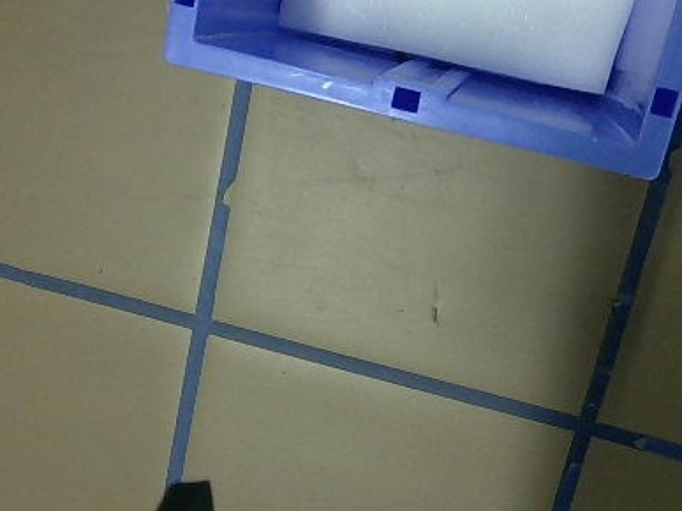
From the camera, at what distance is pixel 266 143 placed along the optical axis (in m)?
0.47

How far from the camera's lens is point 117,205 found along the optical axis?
499 mm

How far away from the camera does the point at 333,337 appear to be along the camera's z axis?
492mm

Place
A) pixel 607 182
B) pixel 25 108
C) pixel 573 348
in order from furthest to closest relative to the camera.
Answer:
pixel 25 108
pixel 573 348
pixel 607 182

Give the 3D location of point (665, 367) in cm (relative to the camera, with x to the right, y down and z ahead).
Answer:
(18.3, 6.3, 45.4)

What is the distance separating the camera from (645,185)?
0.43m

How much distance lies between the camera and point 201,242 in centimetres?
49.4

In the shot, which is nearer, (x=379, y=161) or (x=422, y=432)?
(x=379, y=161)

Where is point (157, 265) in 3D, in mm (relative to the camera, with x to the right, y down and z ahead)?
(-111, 5, 504)

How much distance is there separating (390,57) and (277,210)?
11.8 cm

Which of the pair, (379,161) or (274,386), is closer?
(379,161)

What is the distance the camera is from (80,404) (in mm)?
543

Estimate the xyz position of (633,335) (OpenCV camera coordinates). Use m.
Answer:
(0.165, 0.045, 0.453)

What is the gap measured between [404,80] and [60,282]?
0.29 metres

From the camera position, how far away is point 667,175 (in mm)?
425

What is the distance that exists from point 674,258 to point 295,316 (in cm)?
22.0

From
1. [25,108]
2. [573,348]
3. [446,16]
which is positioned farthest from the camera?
[25,108]

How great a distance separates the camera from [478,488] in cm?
49.9

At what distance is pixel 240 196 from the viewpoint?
0.48 metres

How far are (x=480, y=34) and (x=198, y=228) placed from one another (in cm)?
20.3

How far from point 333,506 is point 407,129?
24.3cm

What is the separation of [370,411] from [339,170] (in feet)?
0.49

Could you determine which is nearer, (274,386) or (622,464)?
(622,464)
